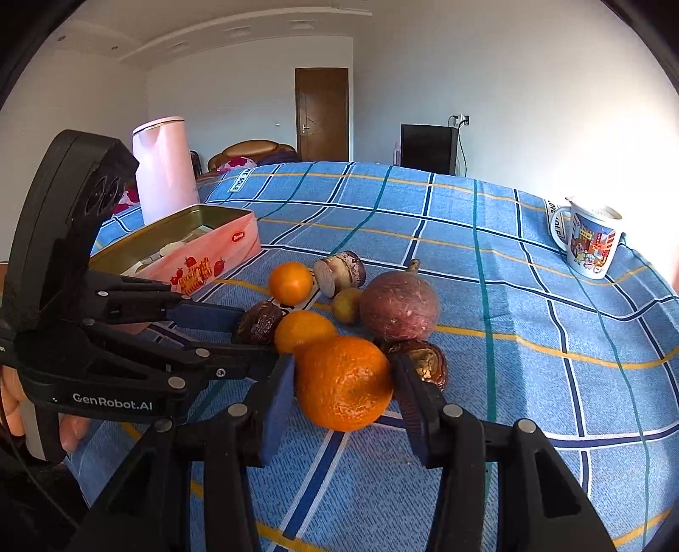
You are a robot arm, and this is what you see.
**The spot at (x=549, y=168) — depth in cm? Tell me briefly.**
Around 81.9cm.

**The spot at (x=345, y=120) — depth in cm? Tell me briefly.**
Around 378.8cm.

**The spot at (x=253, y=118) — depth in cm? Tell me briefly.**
Around 334.3cm.

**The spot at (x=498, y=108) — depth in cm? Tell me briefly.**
Around 99.4cm.

